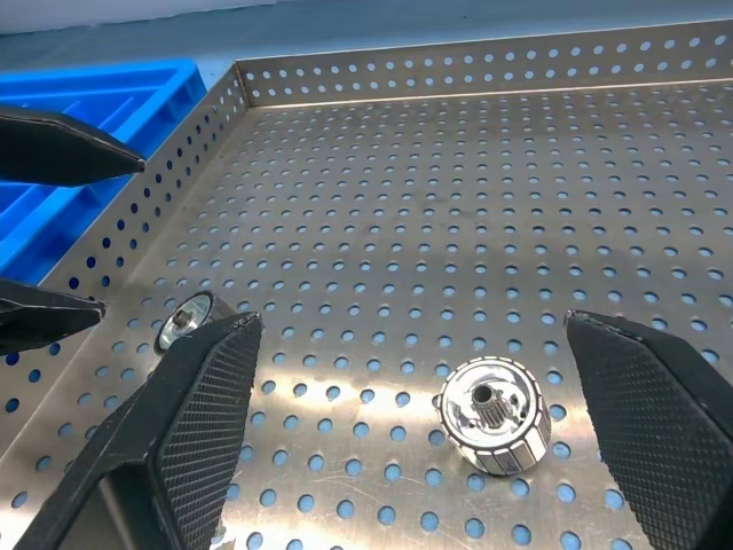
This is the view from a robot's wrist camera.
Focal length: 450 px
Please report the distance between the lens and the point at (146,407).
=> 62 millimetres.
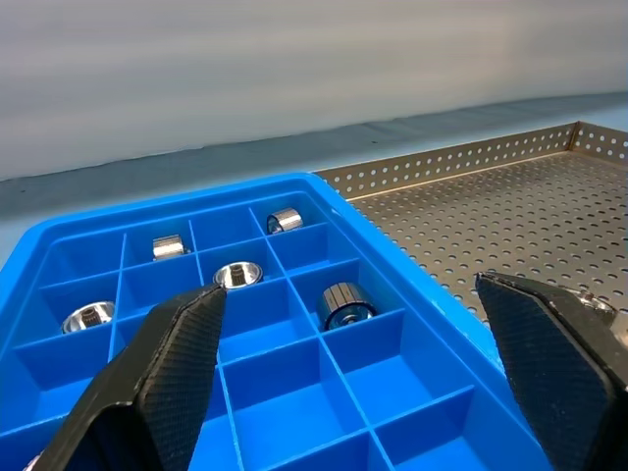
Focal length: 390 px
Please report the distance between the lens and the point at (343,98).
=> 731 millimetres.
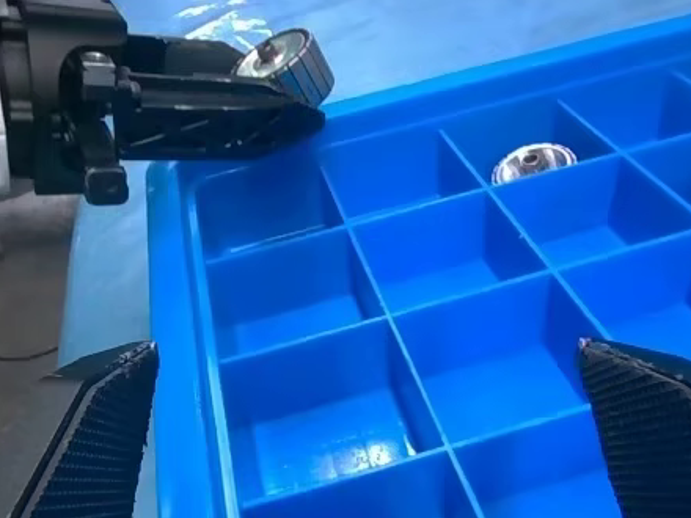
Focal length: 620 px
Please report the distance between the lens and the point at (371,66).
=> 433 millimetres.
